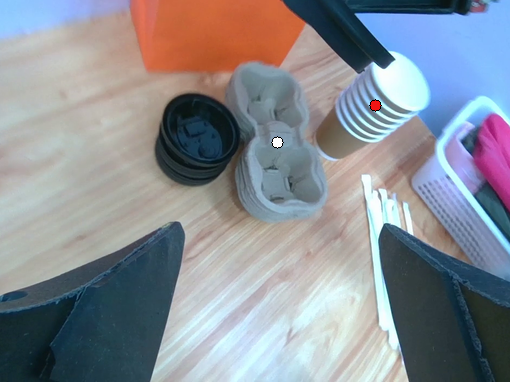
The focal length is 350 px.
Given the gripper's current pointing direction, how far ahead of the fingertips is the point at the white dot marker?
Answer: 25.1 centimetres
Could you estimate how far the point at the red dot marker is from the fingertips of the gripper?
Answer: 34.1 centimetres
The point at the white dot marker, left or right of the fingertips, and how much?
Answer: Left: 0.8 centimetres
